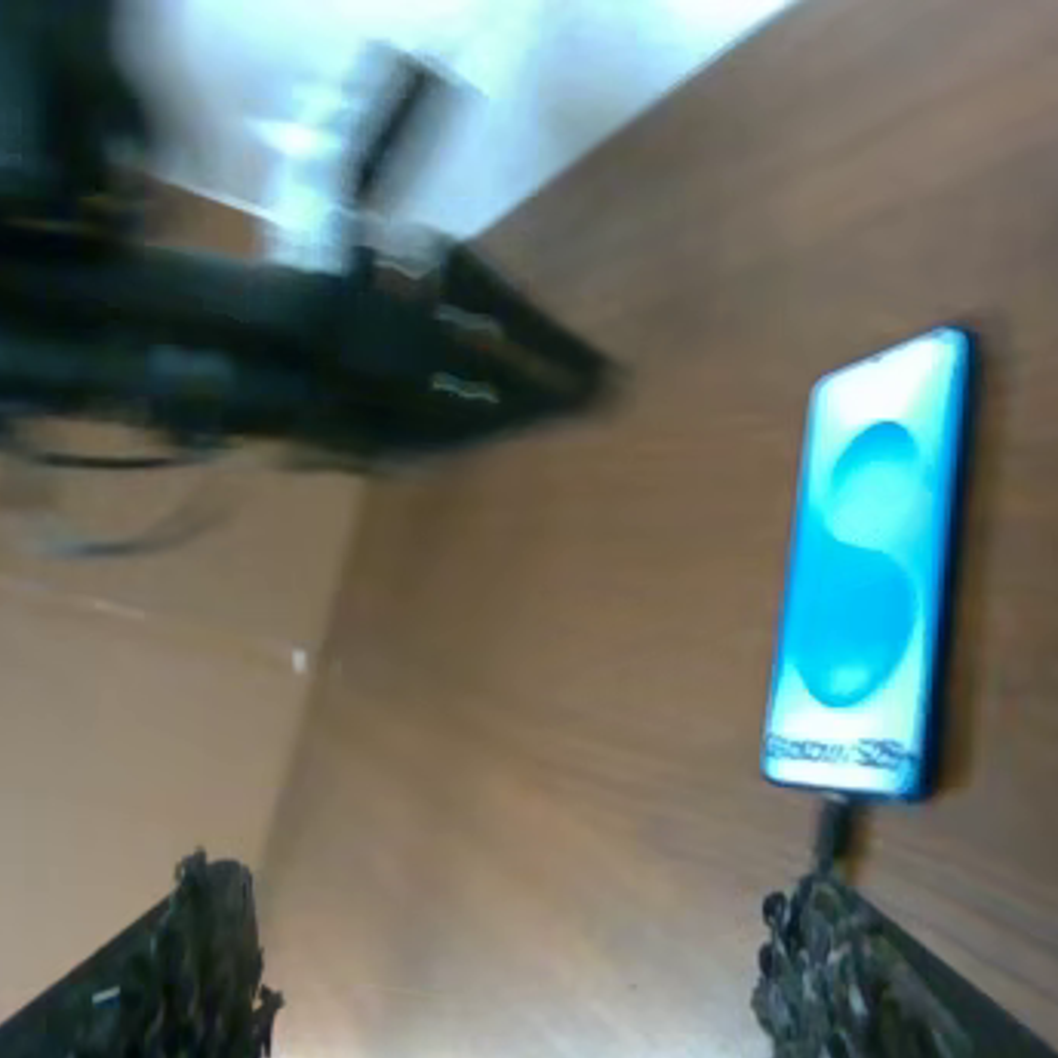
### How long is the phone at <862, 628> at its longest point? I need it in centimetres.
15.9 cm.

